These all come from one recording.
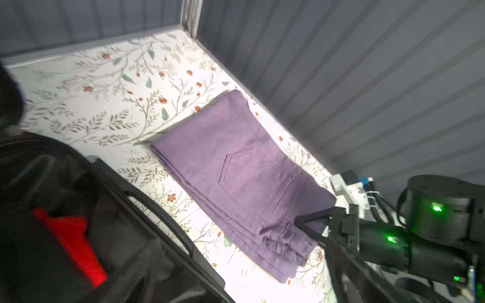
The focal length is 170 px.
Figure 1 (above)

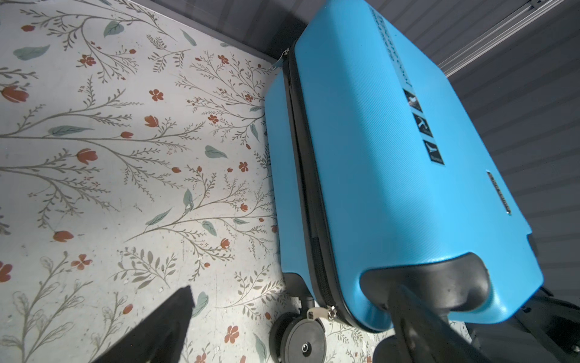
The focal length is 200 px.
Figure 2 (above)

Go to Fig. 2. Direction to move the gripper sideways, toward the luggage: right.
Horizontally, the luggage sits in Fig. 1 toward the left.
